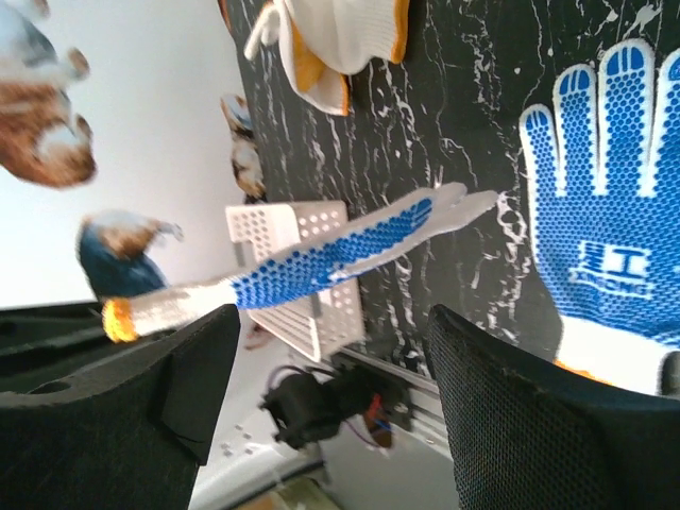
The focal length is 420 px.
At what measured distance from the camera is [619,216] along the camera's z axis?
0.262m

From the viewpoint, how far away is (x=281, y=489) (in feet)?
2.913

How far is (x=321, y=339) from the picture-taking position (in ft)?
1.767

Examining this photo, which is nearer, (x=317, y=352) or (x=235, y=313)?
(x=235, y=313)

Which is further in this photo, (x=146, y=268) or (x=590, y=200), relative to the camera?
(x=146, y=268)

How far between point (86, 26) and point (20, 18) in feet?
0.288

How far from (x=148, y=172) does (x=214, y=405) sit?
72.7 cm

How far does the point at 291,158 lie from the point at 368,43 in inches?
10.73

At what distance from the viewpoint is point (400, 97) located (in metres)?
0.415

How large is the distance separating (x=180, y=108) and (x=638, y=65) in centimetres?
73.2

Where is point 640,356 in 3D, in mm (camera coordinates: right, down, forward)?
(193, 63, 266)

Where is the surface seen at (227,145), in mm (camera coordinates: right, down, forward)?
(-222, -226, 819)

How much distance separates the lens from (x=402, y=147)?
1.413 feet

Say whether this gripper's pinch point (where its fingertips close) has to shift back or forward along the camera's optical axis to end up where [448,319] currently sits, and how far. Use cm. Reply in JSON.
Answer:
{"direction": "back", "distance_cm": 2.4}

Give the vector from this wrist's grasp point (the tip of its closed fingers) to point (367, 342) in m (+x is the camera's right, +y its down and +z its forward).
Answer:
(0.040, 0.098, 0.442)

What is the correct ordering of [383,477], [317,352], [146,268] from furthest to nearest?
1. [146,268]
2. [383,477]
3. [317,352]

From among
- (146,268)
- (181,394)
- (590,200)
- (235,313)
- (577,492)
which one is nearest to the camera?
(577,492)

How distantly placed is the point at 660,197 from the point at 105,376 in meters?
0.287

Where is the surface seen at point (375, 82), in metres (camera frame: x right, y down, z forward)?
(0.037, -0.188, 0.441)

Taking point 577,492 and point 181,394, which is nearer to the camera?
point 577,492

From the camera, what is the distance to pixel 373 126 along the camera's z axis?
1.520ft

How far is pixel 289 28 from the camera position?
42.7 cm

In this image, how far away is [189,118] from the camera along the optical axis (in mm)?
780

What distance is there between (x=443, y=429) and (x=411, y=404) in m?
0.055

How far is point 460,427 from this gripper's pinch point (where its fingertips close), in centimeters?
5.7

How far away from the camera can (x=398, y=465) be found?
593 mm

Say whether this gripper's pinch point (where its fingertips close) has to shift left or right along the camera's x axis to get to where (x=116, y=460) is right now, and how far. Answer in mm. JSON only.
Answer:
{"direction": "left", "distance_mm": 34}
